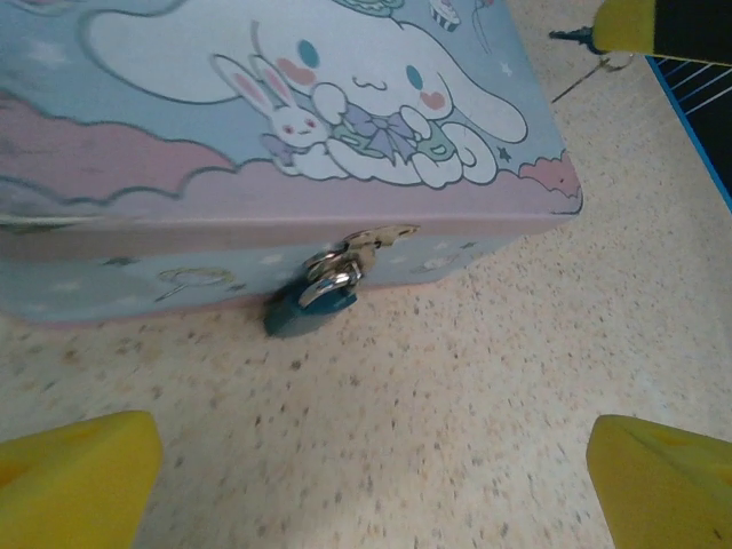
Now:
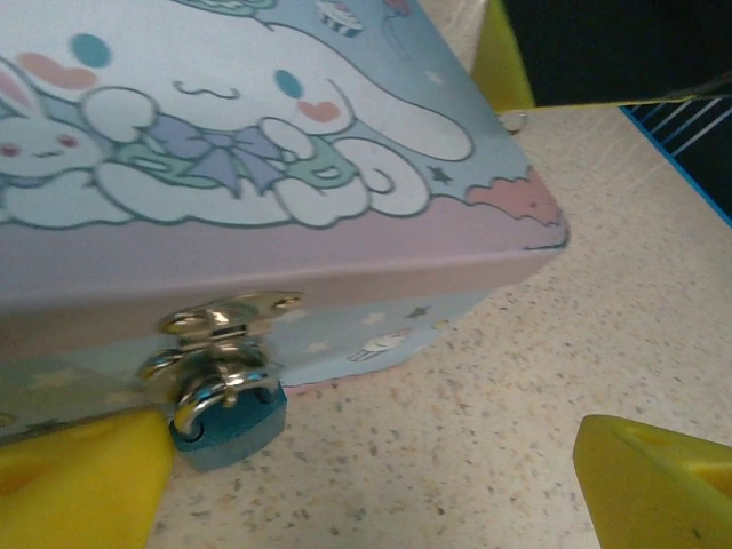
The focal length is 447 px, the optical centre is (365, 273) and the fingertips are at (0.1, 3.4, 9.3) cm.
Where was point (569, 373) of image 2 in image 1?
[554, 284]
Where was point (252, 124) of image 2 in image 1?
[396, 110]
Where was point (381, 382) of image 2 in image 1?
[421, 291]
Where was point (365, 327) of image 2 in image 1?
[432, 251]
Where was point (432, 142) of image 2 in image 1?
[501, 127]
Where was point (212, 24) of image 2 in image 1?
[367, 25]
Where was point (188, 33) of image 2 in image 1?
[355, 35]
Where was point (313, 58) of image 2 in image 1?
[428, 54]
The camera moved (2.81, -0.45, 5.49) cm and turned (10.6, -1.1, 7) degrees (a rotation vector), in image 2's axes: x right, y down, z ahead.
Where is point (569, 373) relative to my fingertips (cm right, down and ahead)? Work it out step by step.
Match in image 1: (554, 284)
Lens distortion: small
With the camera's turn undone = (554, 284) rotated by (-10.6, 1.1, -7) degrees = (573, 344)
Disparity in y = 344 - 373 = -29 px
Pixels from centre = 344 - 273 = 71 px
Depth = (focal length * move down - pixels from centre * move ahead) / disparity = (447 * (-0.45) - 71 * 5.49) / (-29) = (-201.15 - 389.79) / (-29) = -590.94 / (-29) = 20.4 cm
Right of the camera = (x - centre x) * depth / focal length = (569 - 365) * 20.4 / 447 = 9.3 cm
Down from the camera = (y - centre y) * depth / focal length = (373 - 273) * 20.4 / 447 = 4.6 cm
Offset = (right, down, depth) - fingertips = (9.3, 4.6, 20.4) - (0.1, 3.4, 9.3) = (9.2, 1.2, 11.1) cm
Between the fingers? no
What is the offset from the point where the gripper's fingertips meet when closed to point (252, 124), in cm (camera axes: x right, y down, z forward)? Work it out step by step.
Match in image 1: (396, 110)
Lens distortion: small
With the camera's turn undone = (396, 110) rotated by (-10.6, 1.1, -7) degrees = (389, 196)
Disparity in x = 389 - 252 = 137 px
Pixels from centre = 389 - 365 = 24 px
Depth = (focal length * move right - pixels from centre * move ahead) / disparity = (447 * 2.81 - 24 * 5.49) / 137 = (1256.07 - 131.76) / 137 = 1124.31 / 137 = 8.2 cm
Right of the camera = (x - centre x) * depth / focal length = (252 - 365) * 8.2 / 447 = -2.1 cm
Down from the camera = (y - centre y) * depth / focal length = (124 - 273) * 8.2 / 447 = -2.7 cm
Offset = (right, down, depth) - fingertips = (-2.1, -2.7, 8.2) - (0.1, 3.4, 9.3) = (-2.2, -6.1, -1.1) cm
Between the fingers? no
